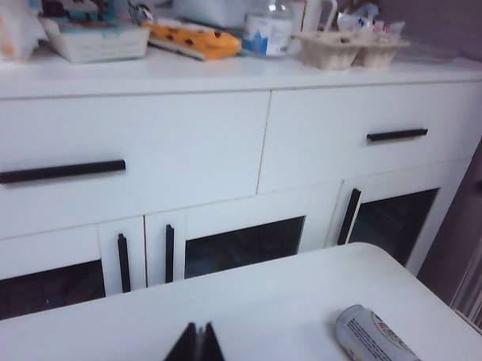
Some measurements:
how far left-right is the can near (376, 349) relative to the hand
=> Right: 188 millimetres.
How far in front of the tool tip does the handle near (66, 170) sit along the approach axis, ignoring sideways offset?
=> About 357 millimetres.
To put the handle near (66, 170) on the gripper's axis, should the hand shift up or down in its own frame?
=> Down.
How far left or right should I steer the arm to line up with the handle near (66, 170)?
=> Left: 213 millimetres.
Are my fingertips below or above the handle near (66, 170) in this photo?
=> Below.
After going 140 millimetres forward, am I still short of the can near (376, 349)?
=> Yes.
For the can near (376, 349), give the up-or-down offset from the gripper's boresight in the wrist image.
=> Down: 321 millimetres.
